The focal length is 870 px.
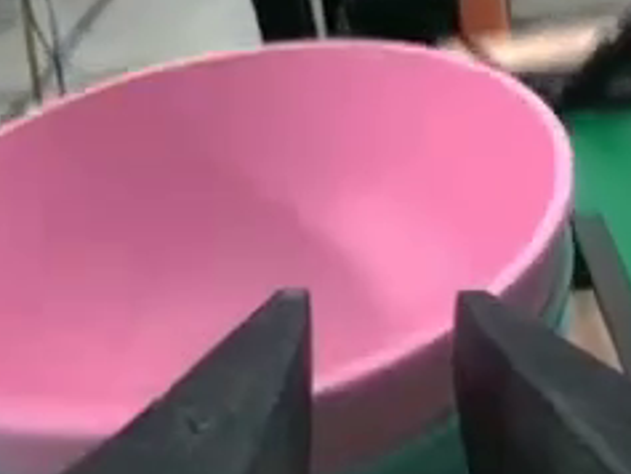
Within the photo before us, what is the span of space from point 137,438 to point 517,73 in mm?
723

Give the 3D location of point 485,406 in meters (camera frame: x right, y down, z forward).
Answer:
(0.018, 0.018, 0.092)

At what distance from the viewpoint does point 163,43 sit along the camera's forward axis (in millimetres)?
3298

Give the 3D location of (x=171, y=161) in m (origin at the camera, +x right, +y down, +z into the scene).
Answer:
(-0.041, -0.022, 0.247)

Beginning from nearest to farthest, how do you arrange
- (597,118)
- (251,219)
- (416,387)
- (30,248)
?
(416,387)
(30,248)
(251,219)
(597,118)

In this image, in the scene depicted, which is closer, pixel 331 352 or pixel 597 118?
pixel 331 352

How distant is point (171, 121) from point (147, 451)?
186mm

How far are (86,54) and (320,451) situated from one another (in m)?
3.432

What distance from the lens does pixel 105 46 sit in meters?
3.375

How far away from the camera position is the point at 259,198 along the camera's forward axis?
0.253 m

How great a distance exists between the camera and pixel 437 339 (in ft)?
0.429

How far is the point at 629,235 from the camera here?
1.865ft

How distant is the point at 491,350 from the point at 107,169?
0.170 metres

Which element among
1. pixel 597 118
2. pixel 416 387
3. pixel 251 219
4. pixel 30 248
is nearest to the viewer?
pixel 416 387

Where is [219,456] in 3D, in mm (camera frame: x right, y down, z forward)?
(-7, 16, 66)

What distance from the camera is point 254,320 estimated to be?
97mm

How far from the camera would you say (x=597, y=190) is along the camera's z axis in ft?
2.024

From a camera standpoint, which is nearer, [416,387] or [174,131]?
[416,387]

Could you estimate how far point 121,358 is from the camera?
9.28 inches

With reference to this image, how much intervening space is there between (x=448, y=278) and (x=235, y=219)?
6.6 cm

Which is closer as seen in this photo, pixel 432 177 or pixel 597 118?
pixel 432 177

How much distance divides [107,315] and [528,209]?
0.117 meters

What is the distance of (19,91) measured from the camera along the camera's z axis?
3.131m
